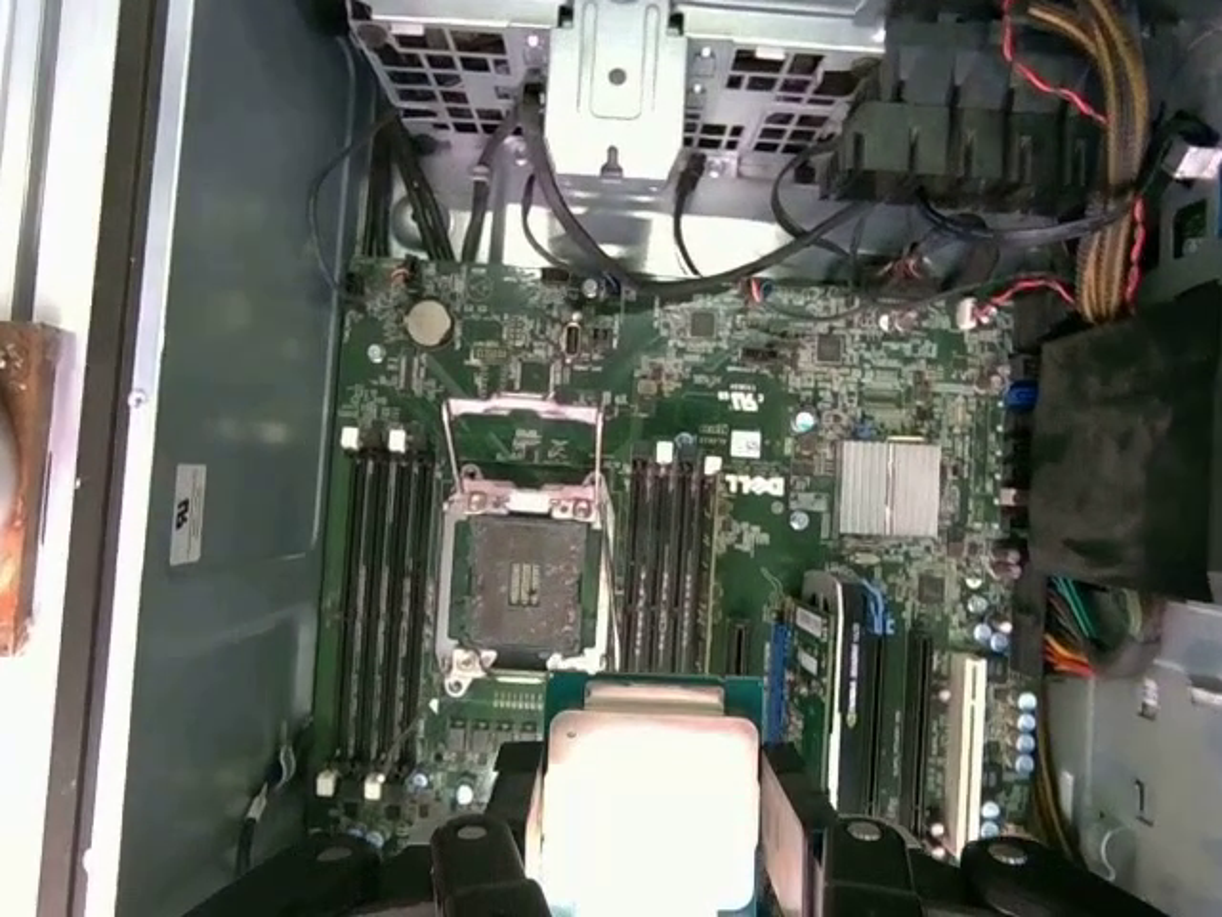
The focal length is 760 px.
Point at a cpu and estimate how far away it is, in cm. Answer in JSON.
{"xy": [642, 795], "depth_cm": 14.9}
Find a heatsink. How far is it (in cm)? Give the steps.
Position in the image: (888, 490)
Endpoints: (839, 488), (940, 488)
Span in pixels = 940 − 839 = 101 px
Real span ≈ 4.6 cm
Distance from the camera = focal length × real span / span in pixels = 760 × 4.6 / 101 = 34.6 cm
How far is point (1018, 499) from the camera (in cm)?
33.3
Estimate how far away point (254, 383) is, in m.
0.266
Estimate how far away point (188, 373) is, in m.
0.222
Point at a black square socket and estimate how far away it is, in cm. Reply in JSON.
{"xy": [522, 583], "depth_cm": 33.5}
